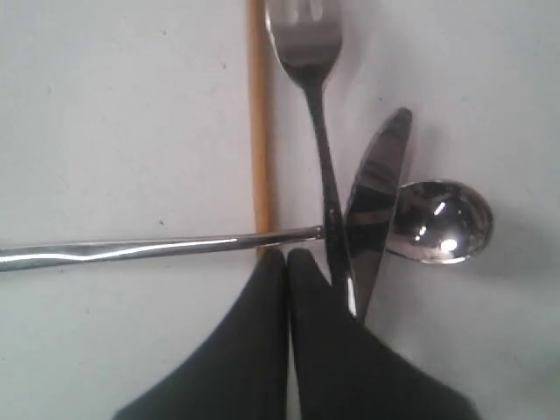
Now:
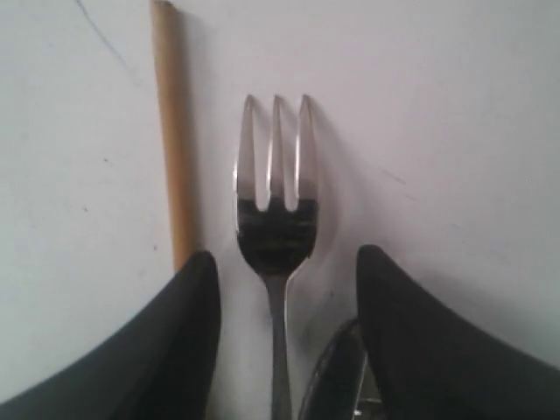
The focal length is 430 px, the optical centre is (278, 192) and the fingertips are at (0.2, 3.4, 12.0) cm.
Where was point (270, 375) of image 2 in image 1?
[321, 181]
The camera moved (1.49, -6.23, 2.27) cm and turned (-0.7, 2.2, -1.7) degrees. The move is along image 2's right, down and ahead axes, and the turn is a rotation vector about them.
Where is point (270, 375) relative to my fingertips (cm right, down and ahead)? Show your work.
In image 1: (321, 181)
Lens distortion: small
With the camera's turn undone = (321, 181) rotated by (0.7, -2.2, 1.7) degrees = (305, 177)
Parallax in y = 177 - 375 = -198 px
Pixels from centre = 177 - 192 = -15 px
Depth = (focal length · move down - pixels from centre · move ahead) / parallax = (430 · (-6.23) - (-15) · 2.27) / (-198) = (-2678.9 - (-34.05)) / (-198) = -2644.85 / (-198) = 13.4 cm
Right of the camera = (x - centre x) · depth / focal length = (270 - 278) · 13.4 / 430 = -0.2 cm
Down from the camera = (y - centre y) · depth / focal length = (375 - 192) · 13.4 / 430 = 5.7 cm
Offset = (right, down, depth) - fingertips = (-0.2, 5.7, 13.4) - (0.2, 3.4, 12.0) = (-0.4, 2.3, 1.4) cm
Between the fingers? no
